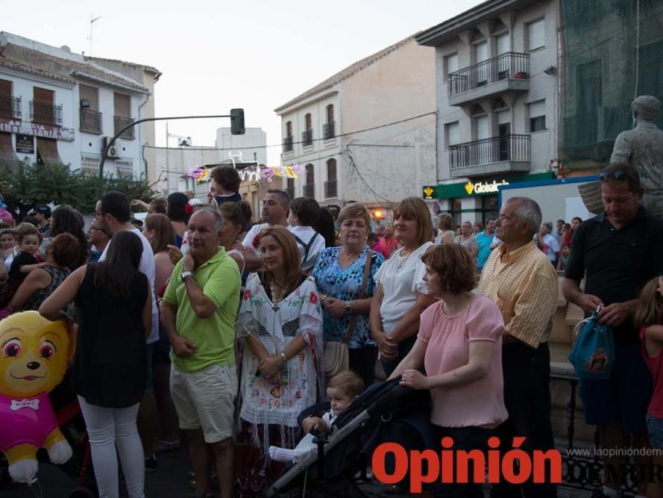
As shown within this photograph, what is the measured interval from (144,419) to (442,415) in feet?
8.28

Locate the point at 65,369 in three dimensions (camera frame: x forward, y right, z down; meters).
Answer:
(4.50, -1.77, 0.80)

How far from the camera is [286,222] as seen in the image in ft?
19.4

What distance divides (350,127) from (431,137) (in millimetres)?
4766

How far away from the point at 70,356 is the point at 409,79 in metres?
38.5

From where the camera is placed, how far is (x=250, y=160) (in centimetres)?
5634

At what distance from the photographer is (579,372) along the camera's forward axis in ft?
12.8

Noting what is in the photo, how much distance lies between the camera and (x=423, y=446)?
137 inches

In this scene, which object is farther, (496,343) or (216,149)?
(216,149)

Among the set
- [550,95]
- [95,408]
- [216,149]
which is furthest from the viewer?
[216,149]

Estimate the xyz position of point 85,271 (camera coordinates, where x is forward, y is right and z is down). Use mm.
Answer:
(4063, -1477, 134)

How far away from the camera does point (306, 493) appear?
149 inches

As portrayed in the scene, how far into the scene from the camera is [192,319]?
4.35m

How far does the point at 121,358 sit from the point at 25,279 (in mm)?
1370

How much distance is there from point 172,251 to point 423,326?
2.19 meters

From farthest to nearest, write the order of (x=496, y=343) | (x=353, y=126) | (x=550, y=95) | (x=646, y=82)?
(x=353, y=126)
(x=550, y=95)
(x=646, y=82)
(x=496, y=343)

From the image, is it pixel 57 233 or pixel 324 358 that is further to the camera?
pixel 57 233

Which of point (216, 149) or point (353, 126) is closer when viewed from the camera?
point (353, 126)

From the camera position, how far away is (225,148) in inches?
2184

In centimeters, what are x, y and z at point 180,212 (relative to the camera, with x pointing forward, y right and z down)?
(637, -143, -34)

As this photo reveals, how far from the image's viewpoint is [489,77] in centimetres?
2720

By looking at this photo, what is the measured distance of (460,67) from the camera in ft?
96.3

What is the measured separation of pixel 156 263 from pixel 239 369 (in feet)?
4.22
